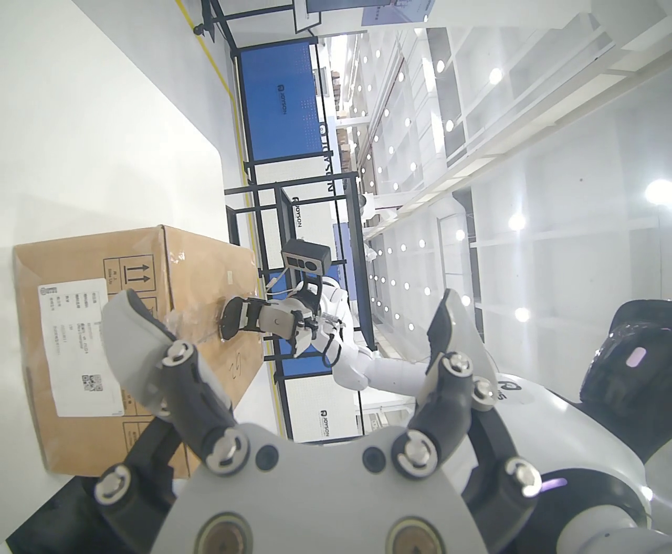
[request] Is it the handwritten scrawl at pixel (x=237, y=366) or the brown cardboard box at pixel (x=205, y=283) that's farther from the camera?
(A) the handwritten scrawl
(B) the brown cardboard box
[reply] (A) the handwritten scrawl
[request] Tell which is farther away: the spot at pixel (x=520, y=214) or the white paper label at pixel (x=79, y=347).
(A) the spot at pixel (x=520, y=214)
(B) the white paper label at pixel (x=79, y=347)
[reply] (A) the spot at pixel (x=520, y=214)
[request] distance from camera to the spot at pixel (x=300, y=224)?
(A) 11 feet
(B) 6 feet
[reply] (A) 11 feet
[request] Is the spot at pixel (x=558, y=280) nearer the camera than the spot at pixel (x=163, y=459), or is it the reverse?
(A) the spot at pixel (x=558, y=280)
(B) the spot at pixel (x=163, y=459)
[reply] (B) the spot at pixel (x=163, y=459)
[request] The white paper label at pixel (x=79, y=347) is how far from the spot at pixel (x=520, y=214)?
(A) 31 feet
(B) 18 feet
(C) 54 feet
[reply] (B) 18 feet
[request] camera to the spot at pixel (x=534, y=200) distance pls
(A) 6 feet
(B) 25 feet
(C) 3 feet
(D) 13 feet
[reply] (D) 13 feet
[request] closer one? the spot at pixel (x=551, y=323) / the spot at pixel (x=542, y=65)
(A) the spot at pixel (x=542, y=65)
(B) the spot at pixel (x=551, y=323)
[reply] (A) the spot at pixel (x=542, y=65)
